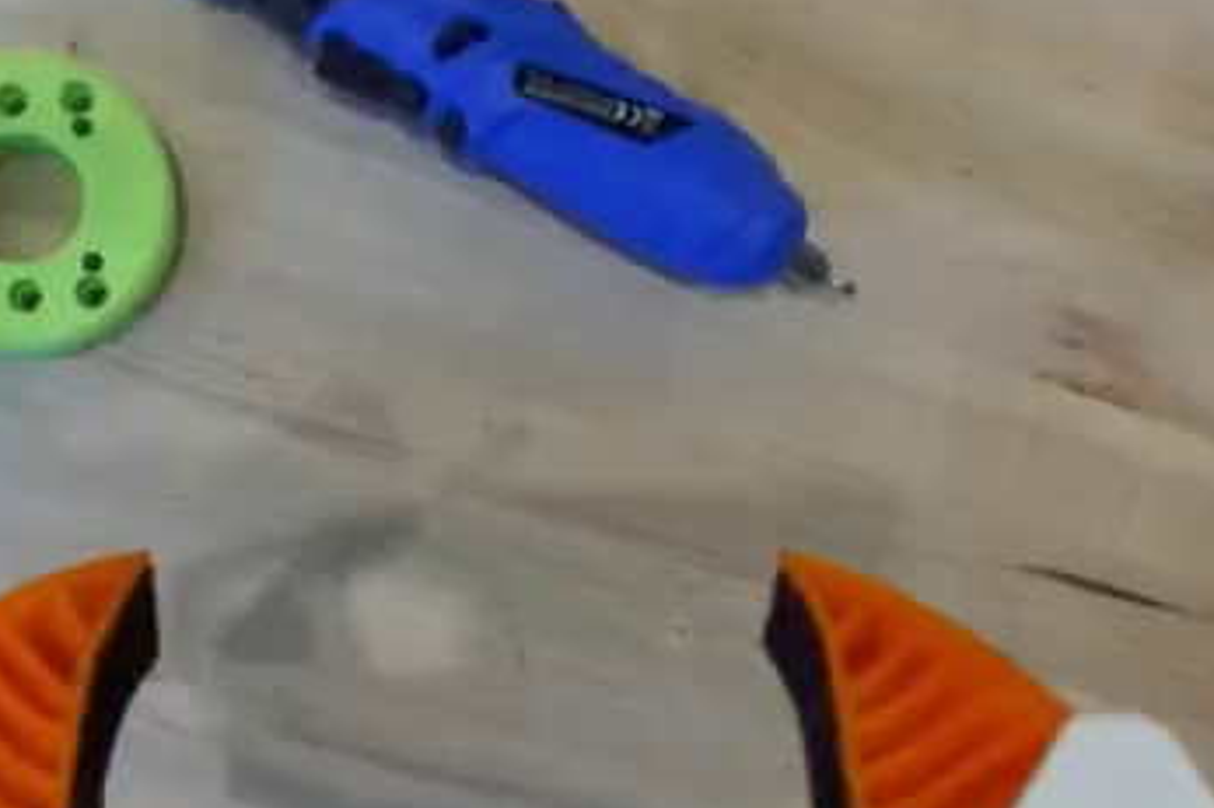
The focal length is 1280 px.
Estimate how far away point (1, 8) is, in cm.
40.7
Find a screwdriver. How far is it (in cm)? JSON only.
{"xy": [607, 148], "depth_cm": 36.7}
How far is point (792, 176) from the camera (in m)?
0.43
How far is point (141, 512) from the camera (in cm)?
41.1
